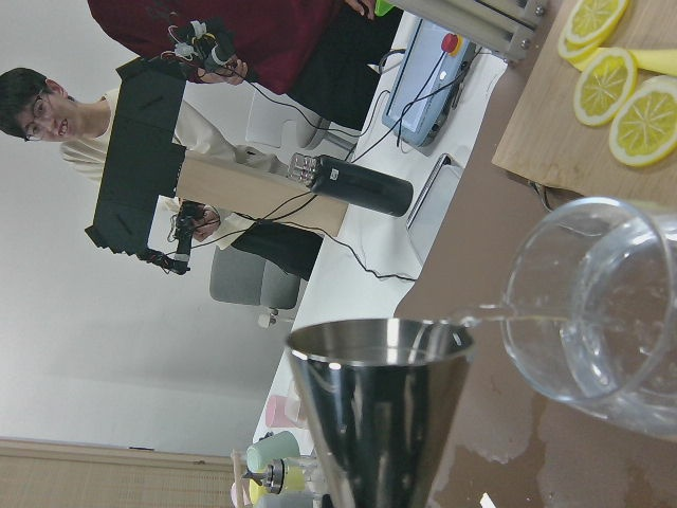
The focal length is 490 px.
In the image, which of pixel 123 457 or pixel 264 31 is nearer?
pixel 264 31

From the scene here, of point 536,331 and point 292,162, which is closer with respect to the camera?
point 536,331

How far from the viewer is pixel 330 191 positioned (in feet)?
2.818

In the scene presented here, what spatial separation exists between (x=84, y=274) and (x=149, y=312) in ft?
1.184

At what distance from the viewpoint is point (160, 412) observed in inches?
107.12

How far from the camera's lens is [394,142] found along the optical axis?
3.391 feet

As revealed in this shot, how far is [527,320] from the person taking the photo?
17.4cm

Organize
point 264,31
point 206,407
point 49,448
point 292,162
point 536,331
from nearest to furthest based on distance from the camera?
point 536,331 < point 292,162 < point 264,31 < point 49,448 < point 206,407

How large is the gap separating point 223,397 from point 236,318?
1.629 ft

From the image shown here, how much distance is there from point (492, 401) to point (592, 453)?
0.110 m

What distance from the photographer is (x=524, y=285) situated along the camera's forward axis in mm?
177

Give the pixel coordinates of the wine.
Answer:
(481, 314)

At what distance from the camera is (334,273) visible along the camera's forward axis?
3.897 feet

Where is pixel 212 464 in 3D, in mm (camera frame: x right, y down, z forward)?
(-519, 848, 2012)

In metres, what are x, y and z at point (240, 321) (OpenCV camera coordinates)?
(-0.536, 0.350, 2.678)

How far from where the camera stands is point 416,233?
2.607ft

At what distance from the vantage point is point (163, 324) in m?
2.564

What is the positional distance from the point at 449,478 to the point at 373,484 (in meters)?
0.342
